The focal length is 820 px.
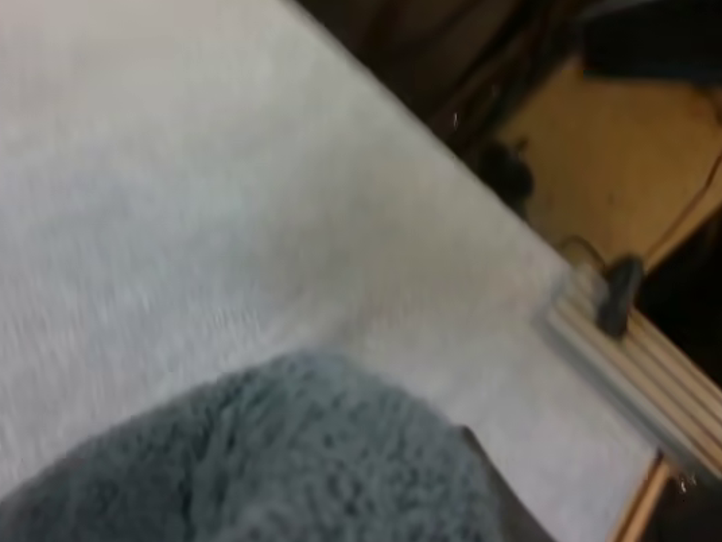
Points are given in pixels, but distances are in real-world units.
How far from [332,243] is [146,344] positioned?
14.1 centimetres

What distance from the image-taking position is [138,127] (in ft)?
1.576

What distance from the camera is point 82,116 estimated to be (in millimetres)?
465

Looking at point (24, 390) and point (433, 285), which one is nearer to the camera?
point (24, 390)

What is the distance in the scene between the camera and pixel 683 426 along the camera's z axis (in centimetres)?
55.3

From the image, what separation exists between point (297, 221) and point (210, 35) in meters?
0.152

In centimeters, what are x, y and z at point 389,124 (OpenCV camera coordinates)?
(2.1, -10.5, 59.2)

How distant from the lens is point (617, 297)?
582 mm

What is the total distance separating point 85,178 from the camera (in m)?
0.443

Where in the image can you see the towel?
[292,480]

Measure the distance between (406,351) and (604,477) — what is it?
15.0 cm

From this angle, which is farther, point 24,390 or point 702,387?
point 702,387

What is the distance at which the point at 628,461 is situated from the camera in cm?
52.8

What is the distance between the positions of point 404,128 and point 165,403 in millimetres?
292

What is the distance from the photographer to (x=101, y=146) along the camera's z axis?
18.14 inches

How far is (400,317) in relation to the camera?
49.6cm

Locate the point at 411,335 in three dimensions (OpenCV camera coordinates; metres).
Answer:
(0.030, 0.039, 0.493)

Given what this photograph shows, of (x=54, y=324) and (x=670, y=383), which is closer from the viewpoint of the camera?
(x=54, y=324)
